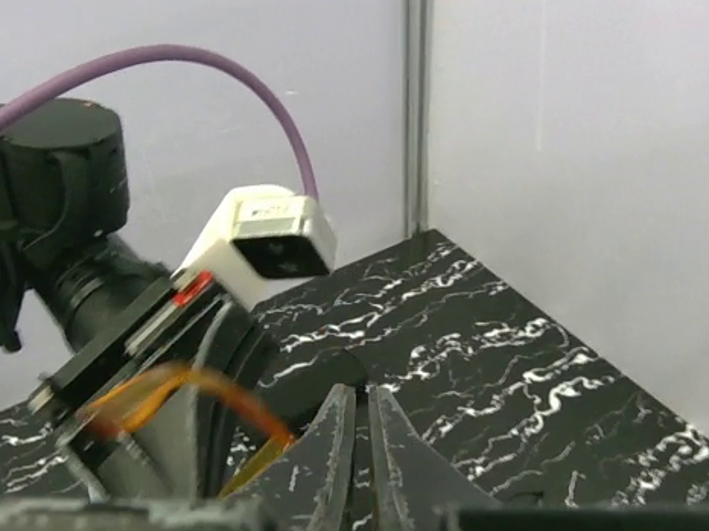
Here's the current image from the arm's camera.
How far away does the spot at (706, 388) sit from the point where this was shot (centimetres)?
Answer:
65.1 cm
How far away does the spot at (598, 277) sit from the point where this was shot (centimetres)?
Answer:
73.5 cm
How far away does the spot at (186, 341) sit from the point where this was shot (centimetres)?
Answer:
26.8 cm
How far away does the spot at (498, 158) sit from the point where this was shot (centimetres)?
Answer:
81.7 cm
How far away does the spot at (651, 483) sit from the point where this was shot (centimetres)?
Answer:
61.8 cm
How far away does the spot at (235, 332) sit from the point where this was shot (centimetres)?
Answer:
28.0 cm
